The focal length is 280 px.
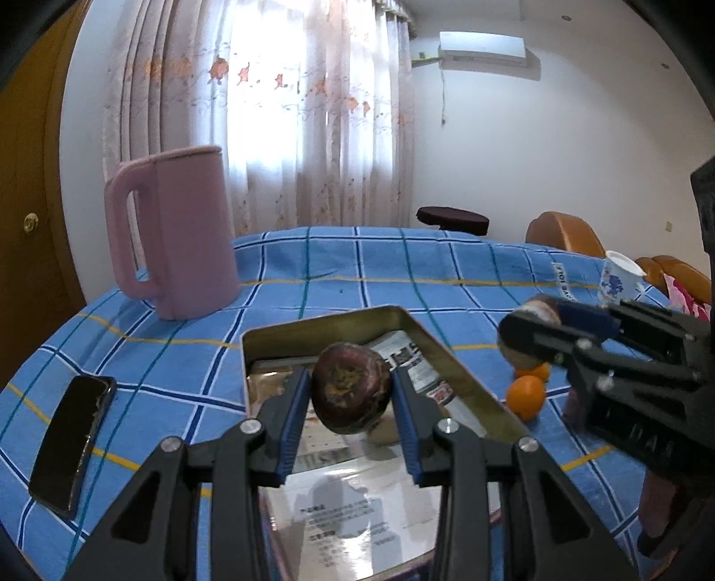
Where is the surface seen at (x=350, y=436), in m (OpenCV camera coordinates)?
(0.001, 0.094, 0.180)

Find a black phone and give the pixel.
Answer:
(72, 443)

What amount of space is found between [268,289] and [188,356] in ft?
0.541

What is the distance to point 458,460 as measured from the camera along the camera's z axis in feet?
0.203

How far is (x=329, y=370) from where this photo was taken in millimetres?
117

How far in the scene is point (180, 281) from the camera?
0.291 m

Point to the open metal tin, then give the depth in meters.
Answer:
(465,371), 0.179 meters

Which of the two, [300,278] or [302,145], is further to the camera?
[302,145]

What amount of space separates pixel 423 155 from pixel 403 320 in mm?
2552

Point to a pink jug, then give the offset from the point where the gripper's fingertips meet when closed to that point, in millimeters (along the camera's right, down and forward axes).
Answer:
(174, 233), offset (-206, -120, 136)

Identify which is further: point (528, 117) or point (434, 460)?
point (528, 117)

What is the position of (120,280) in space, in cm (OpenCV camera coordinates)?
(-25.2, -2.7, 22.2)

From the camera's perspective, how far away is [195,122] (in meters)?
0.697

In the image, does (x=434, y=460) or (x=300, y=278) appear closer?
(x=434, y=460)

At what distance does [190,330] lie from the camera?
0.289m

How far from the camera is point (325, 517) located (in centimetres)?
12.5

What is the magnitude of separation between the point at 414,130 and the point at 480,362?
8.531 ft

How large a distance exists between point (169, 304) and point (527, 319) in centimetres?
36.6

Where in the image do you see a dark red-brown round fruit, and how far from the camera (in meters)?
(351, 393), 0.107 meters

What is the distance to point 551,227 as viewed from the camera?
49.57 inches

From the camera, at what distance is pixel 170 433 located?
161 millimetres
